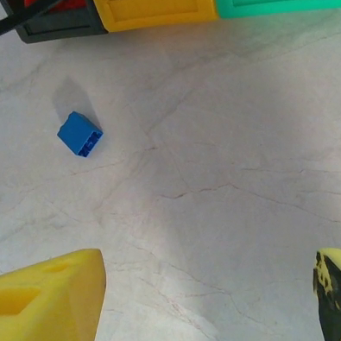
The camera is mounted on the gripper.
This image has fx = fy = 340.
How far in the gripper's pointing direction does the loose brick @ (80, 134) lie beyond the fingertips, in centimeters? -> The loose brick @ (80, 134): 24.0 cm.
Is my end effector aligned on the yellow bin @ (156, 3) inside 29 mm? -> no
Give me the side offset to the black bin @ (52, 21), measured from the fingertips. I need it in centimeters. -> 16.5 cm to the left to line up with the black bin @ (52, 21).
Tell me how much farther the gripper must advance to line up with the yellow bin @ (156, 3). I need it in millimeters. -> That'd be 262 mm.
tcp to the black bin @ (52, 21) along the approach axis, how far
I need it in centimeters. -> 31.2 cm along the approach axis.
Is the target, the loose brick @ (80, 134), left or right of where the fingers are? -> For the loose brick @ (80, 134), it's left.
